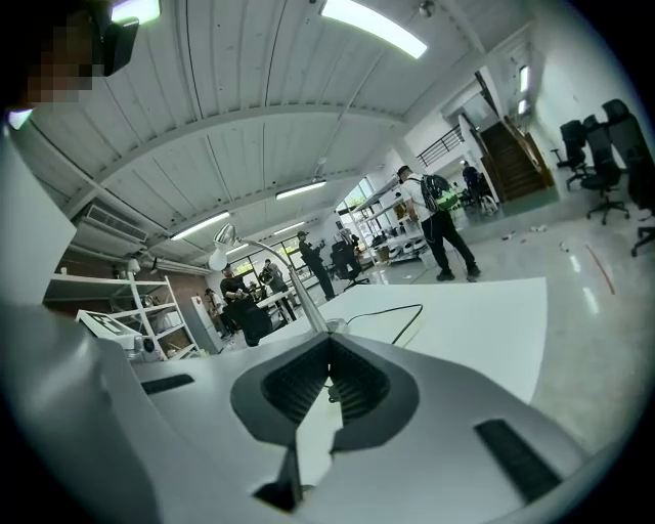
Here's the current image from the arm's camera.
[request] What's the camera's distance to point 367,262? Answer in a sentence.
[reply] The z-distance from the camera to point 367,262 is 463.3 cm.
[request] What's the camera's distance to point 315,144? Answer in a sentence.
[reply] The z-distance from the camera to point 315,144 is 236.1 cm.
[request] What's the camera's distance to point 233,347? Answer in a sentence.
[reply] The z-distance from the camera to point 233,347 is 292.2 cm.
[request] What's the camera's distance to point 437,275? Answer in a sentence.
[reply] The z-distance from the camera to point 437,275 is 193.4 cm.
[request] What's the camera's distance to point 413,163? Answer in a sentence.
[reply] The z-distance from the camera to point 413,163 is 252.7 cm.
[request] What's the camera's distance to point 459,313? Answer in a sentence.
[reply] The z-distance from the camera to point 459,313 is 25.2 cm.
